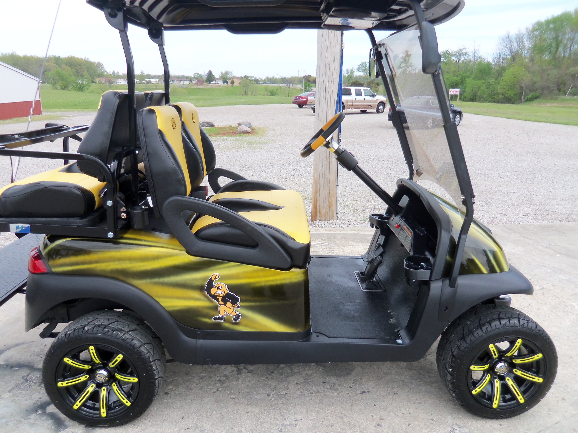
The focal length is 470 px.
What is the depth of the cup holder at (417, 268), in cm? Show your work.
Edge pixels: (417, 255), (417, 285)
Actual span ~ 12.5 cm
Span in the image = 285 - 255 = 30 px
Depth = focal length * actual span / span in the image = 470 * 12.5 / 30 = 195.8 cm
